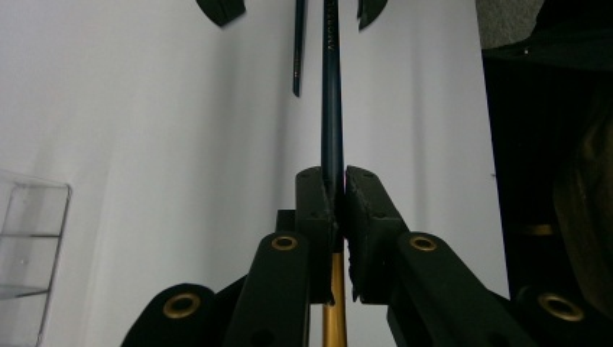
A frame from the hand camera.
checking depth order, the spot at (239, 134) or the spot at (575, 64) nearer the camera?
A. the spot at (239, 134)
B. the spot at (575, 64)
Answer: A.
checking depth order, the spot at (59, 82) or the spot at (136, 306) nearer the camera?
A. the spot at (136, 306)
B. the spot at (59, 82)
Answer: A.
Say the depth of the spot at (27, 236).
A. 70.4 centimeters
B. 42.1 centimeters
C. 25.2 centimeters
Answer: C.
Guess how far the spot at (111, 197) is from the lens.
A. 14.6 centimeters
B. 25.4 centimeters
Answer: B.
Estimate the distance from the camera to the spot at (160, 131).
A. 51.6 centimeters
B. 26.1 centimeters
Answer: B.
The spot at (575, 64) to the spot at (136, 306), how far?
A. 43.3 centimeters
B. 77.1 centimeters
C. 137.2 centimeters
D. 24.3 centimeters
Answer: A.
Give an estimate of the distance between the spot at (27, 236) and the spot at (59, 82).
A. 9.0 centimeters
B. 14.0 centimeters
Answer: B.
